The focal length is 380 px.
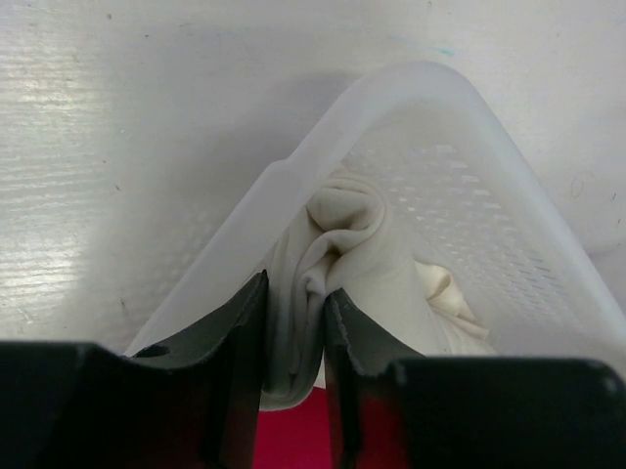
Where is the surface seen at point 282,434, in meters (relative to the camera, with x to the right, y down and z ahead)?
(-0.016, 0.109, 0.210)

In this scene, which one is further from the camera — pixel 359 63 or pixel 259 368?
pixel 359 63

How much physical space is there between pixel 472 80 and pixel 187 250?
0.214 meters

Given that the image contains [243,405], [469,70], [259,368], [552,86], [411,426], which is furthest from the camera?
[552,86]

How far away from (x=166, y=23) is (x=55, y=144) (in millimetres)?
75

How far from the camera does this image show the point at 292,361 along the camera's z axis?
0.129 meters

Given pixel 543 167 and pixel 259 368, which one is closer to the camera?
pixel 259 368

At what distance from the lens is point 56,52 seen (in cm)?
16.1

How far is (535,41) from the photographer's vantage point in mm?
264

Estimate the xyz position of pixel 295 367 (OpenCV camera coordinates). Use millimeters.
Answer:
(-5, 44, 129)

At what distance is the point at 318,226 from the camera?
16.3 cm

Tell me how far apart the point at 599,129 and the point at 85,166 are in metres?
0.387

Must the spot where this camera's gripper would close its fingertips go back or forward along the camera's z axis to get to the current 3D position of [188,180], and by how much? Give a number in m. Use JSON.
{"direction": "forward", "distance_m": 0.052}

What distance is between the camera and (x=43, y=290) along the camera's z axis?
0.191m

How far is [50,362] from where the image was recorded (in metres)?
0.033

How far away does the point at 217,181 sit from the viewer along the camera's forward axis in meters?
0.208

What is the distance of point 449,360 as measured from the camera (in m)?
0.034

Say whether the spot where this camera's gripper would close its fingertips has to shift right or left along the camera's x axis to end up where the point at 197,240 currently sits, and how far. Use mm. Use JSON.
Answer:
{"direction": "left", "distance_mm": 58}

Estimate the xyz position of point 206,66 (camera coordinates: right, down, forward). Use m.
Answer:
(-0.051, -0.084, 0.187)

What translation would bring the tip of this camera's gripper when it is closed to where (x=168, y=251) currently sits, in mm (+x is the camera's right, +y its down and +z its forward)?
(-73, -10, 61)

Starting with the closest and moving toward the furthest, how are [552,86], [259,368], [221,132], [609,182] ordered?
[259,368] < [221,132] < [552,86] < [609,182]

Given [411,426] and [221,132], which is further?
[221,132]

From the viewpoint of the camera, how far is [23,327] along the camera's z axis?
193 mm

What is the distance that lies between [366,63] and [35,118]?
0.169m

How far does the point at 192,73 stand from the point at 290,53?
0.052 meters

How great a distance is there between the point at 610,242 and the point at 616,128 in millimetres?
126

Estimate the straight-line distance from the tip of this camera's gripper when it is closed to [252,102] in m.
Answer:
0.106
